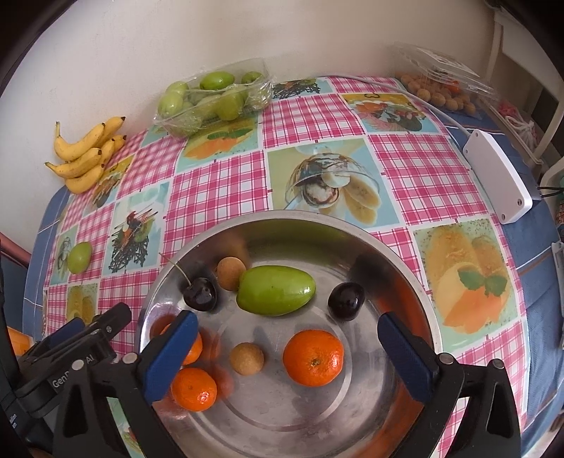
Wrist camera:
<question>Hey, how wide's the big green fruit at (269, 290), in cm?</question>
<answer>3.5 centimetres</answer>
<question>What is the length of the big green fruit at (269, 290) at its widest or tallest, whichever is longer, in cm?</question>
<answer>5.1 centimetres</answer>
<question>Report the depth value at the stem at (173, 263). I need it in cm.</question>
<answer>16.0 centimetres</answer>
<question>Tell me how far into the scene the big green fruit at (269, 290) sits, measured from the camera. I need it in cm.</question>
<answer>14.3 centimetres</answer>
